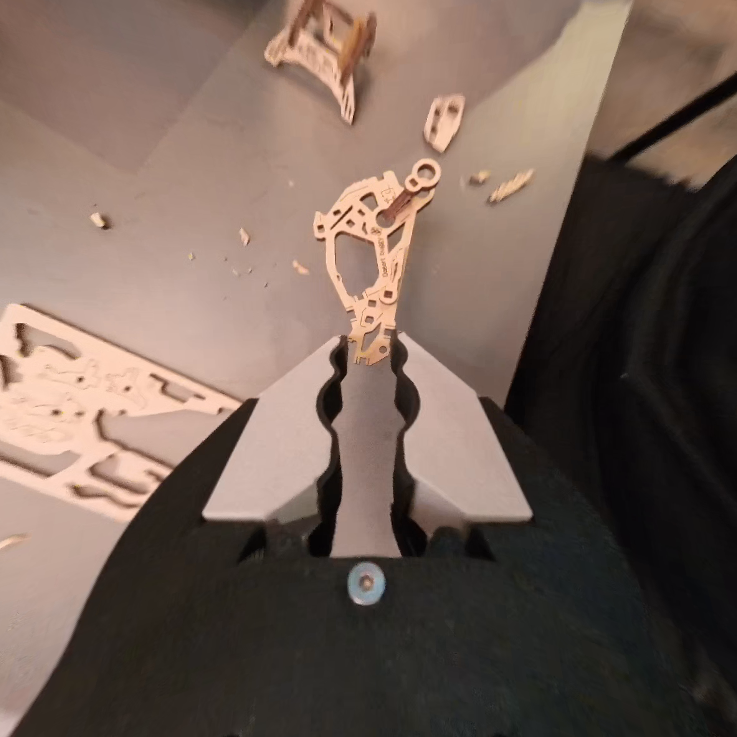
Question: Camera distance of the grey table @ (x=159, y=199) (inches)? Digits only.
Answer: 6.9

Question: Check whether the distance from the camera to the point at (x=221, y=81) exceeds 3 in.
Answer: yes

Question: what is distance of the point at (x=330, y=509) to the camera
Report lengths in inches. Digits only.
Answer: 3.0

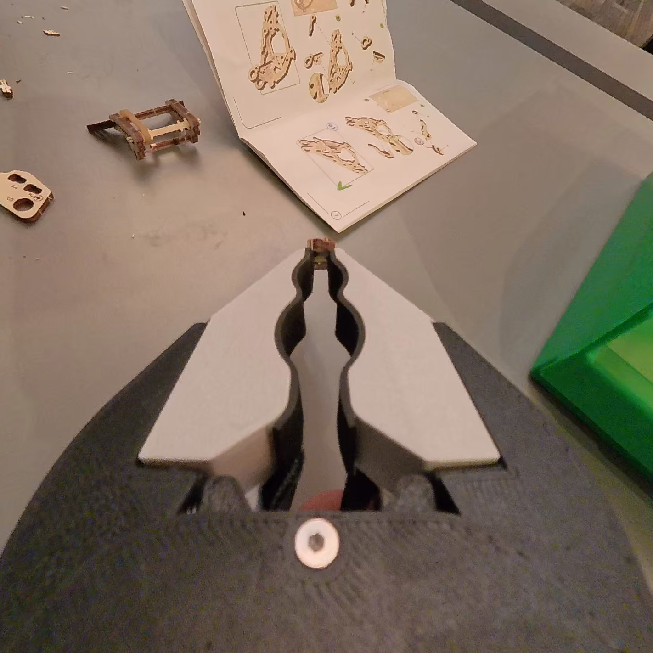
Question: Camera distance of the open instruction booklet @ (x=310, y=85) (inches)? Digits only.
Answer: 9.4

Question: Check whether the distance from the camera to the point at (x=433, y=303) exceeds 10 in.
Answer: no

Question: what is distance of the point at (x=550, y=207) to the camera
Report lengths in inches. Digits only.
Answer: 10.6

